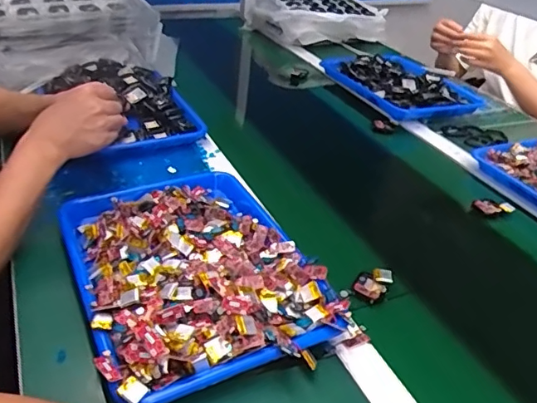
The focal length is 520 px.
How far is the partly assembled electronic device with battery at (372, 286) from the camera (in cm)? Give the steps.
Edges: (387, 269), (366, 303)
Real size ≈ 4.8 cm
Size in the image = √((387 - 366)² + (303 - 269)²) = 40 px
Depth = focal length × real size / size in the image = 520 × 4.8 / 40 = 62.4 cm
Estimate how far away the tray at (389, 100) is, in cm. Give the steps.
Edges: (320, 62), (484, 105)
Real size ≈ 38.3 cm
Size in the image = √((484 - 320)² + (105 - 62)²) = 170 px
Depth = focal length × real size / size in the image = 520 × 38.3 / 170 = 117.2 cm
